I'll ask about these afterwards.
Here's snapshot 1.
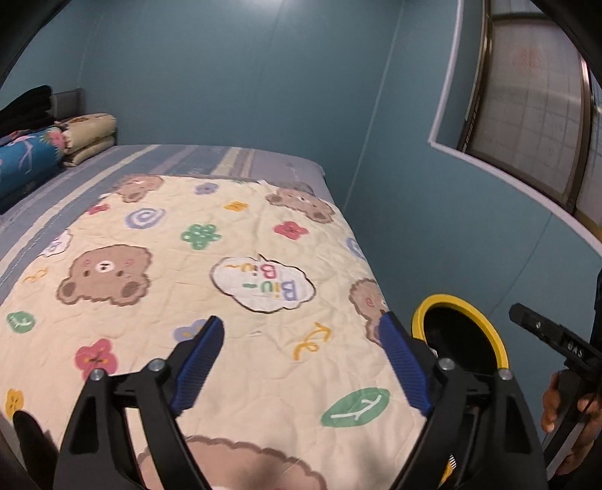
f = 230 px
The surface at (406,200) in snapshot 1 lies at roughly 101.9 centimetres from the camera.
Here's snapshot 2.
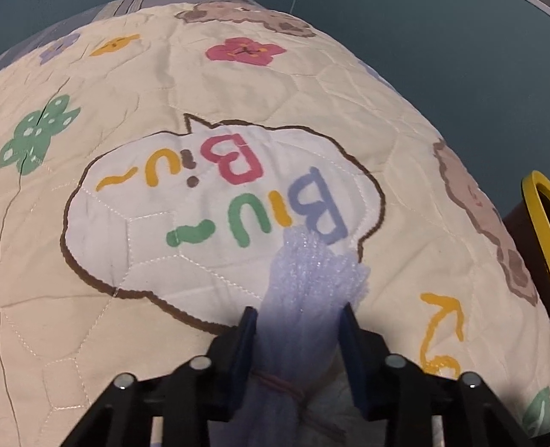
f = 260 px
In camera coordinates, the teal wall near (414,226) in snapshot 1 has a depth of 94.3 centimetres.
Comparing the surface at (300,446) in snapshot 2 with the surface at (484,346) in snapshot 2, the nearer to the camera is the surface at (300,446) in snapshot 2.
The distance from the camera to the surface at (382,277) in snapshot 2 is 13.2 centimetres.
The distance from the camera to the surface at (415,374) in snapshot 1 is 7.3 centimetres.
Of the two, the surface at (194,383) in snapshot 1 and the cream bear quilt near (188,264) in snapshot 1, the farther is the cream bear quilt near (188,264) in snapshot 1.
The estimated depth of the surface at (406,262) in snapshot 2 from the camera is 13.9 centimetres.
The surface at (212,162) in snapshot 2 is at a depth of 15.4 centimetres.
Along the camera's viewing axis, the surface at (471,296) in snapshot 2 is 13.1 centimetres out.
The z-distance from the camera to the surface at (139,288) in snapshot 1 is 34.8 centimetres.
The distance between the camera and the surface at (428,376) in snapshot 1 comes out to 6.7 centimetres.
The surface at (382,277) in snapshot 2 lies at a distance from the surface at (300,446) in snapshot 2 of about 9.6 centimetres.
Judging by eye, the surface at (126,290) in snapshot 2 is 11.0 centimetres from the camera.
